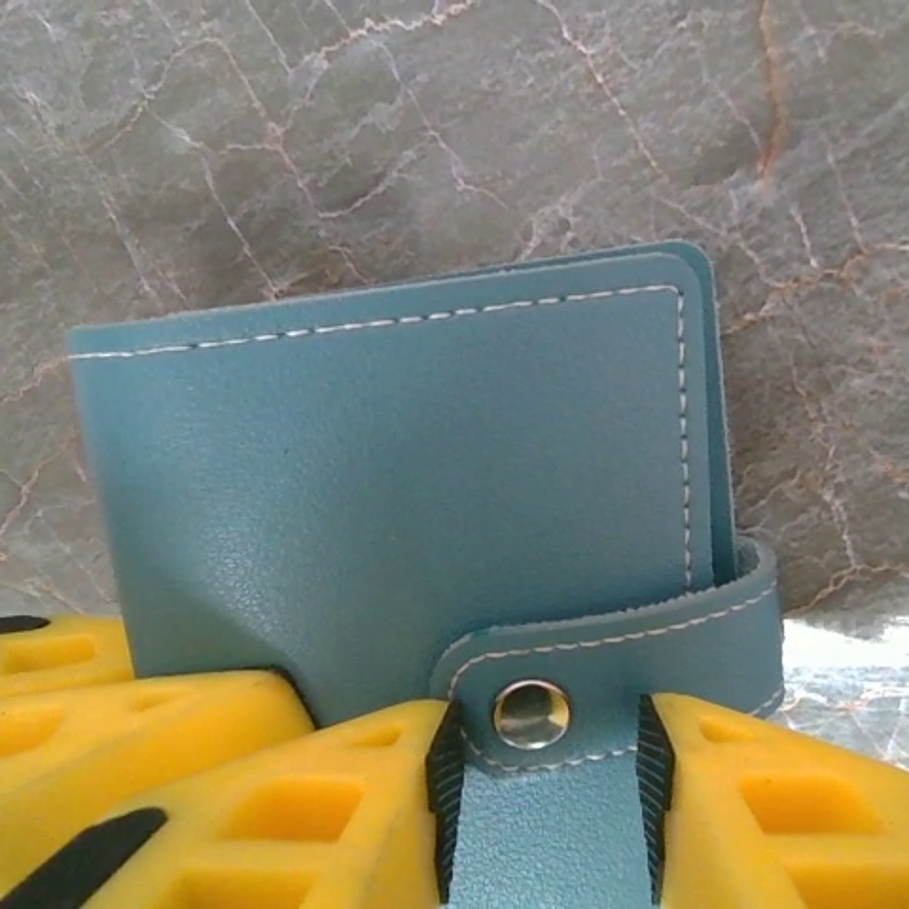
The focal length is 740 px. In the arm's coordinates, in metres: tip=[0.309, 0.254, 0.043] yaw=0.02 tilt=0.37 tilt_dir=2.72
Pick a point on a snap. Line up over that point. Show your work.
Snap: at (534, 709)
Where the gripper would land: (552, 726)
Gap right in the picture ≈ -0.001 m
Gap up in the picture ≈ 0.005 m
Picture right, in the arm's axes = (cos(yaw), sin(yaw)) = (cos(0.02), sin(0.02)) = (1.000, 0.020)
Picture up, in the arm's axes = (-sin(yaw), cos(yaw)) = (-0.020, 1.000)
Move = gap right · picture right + gap up · picture up = -0.001 · (1.000, 0.020) + 0.005 · (-0.020, 1.000) = (-0.001, 0.005) m
New position = tip + move = (0.309, 0.254) + (-0.001, 0.005) = (0.308, 0.259) m
Distance to move = √((-0.001)² + 0.005²) = 0.005 m
Lined up already (within 0.02 m)? 0.005 < 0.02, so yes
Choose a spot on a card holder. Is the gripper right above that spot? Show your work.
Card holder: at (391, 474)
Where the gripper would land: (552, 726)
Gap right in the picture ≈ -0.017 m
Gap up in the picture ≈ 0.033 m
Picture right, in the arm's axes = (cos(yaw), sin(yaw)) = (cos(0.02), sin(0.02)) = (1.000, 0.020)
Picture up, in the arm's axes = (-sin(yaw), cos(yaw)) = (-0.020, 1.000)
Move = gap right · picture right + gap up · picture up = -0.017 · (1.000, 0.020) + 0.033 · (-0.020, 1.000) = (-0.018, 0.033) m
New position = tip + move = (0.309, 0.254) + (-0.018, 0.033) = (0.291, 0.287) m
Distance to move = √((-0.018)² + 0.033²) = 0.038 m
Lined up (within 0.02 m)? 0.038 ≥ 0.02, so no
